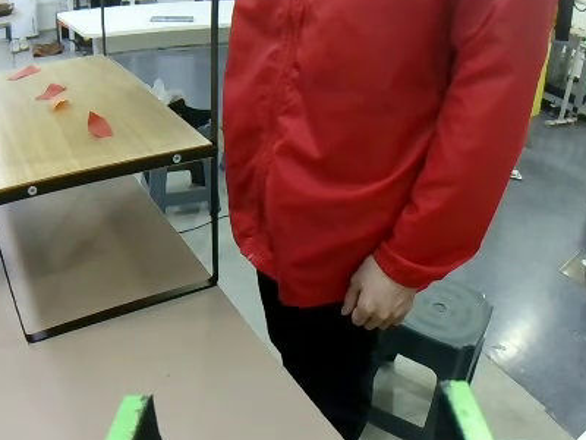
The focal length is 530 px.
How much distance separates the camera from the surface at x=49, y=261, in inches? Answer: around 22.3in
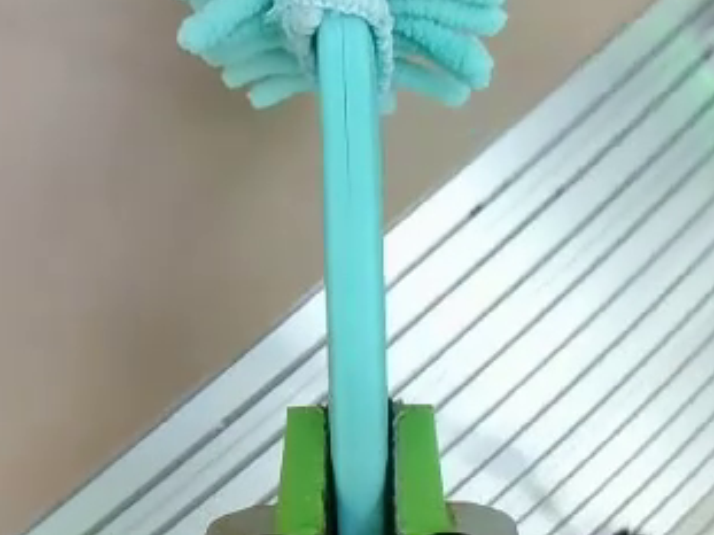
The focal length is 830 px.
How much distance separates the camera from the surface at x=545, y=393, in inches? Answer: around 23.0in
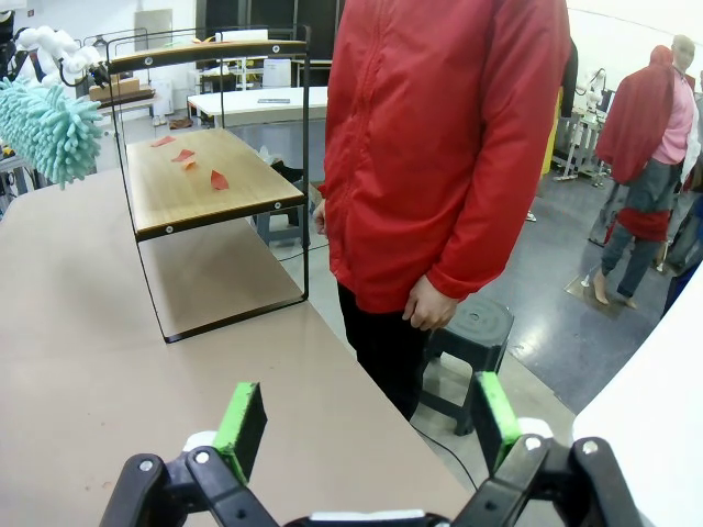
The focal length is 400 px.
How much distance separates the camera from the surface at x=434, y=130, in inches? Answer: around 19.5in
